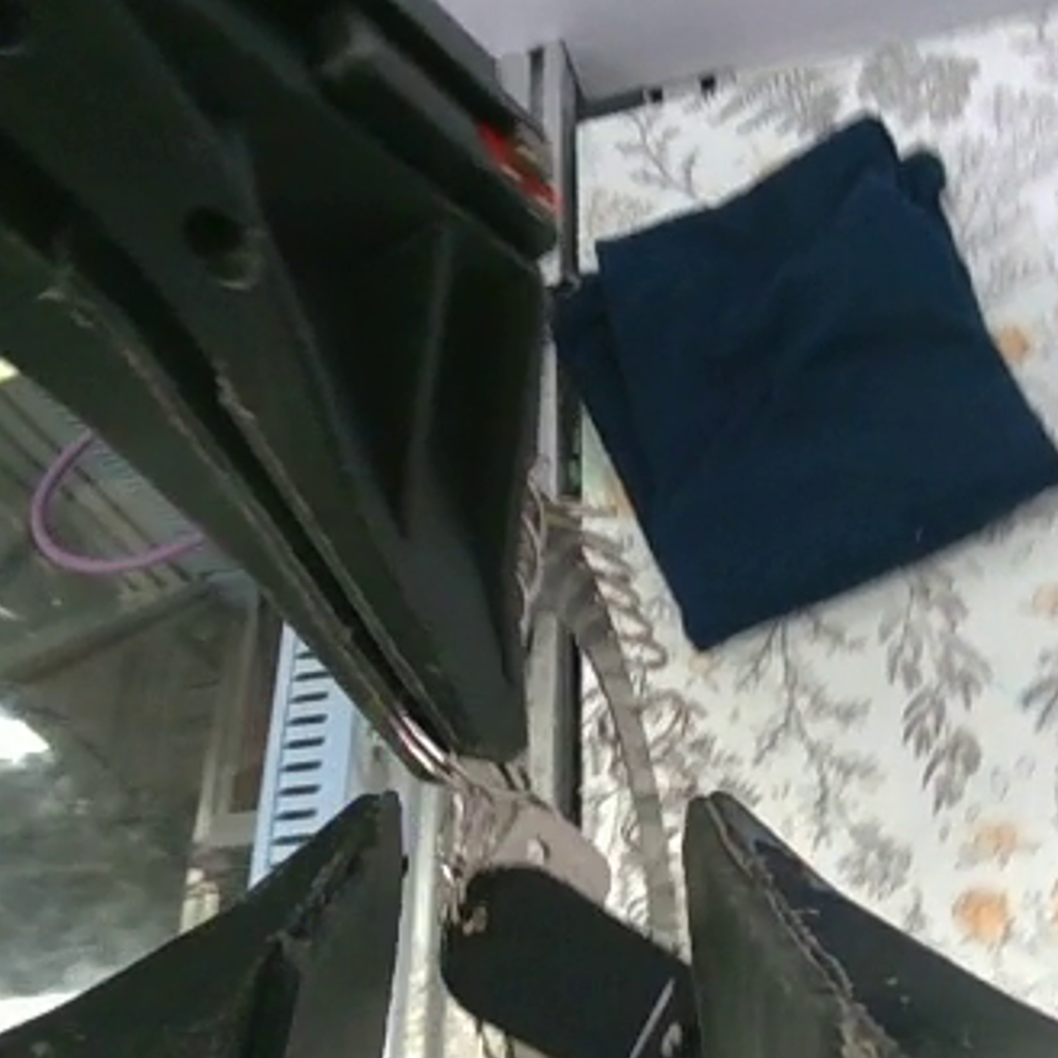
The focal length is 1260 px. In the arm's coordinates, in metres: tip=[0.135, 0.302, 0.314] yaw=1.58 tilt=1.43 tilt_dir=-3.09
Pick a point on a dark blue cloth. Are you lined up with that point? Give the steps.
Dark blue cloth: pixel (786, 371)
Going straight down, the gripper lands at: (611, 910)
Error right in the image: about 0.025 m
Error up in the image: about 0.311 m
Image right, in the arm's axes = (cos(yaw), sin(yaw)) = (cos(1.58), sin(1.58)) = (-0.009, 1.000)
Image up, in the arm's axes = (-sin(yaw), cos(yaw)) = (-1.000, -0.009)
Move = error right * image right + error up * image up = 0.025 * (-0.009, 1.000) + 0.311 * (-1.000, -0.009) = (-0.311, 0.022) m
New position = tip + move = (0.135, 0.302) + (-0.311, 0.022) = (-0.176, 0.324) m
Length of the move = sqrt((-0.311)^2 + 0.022^2) = 0.312 m
Lined up (within 0.02 m)? 0.312 >= 0.02, so no
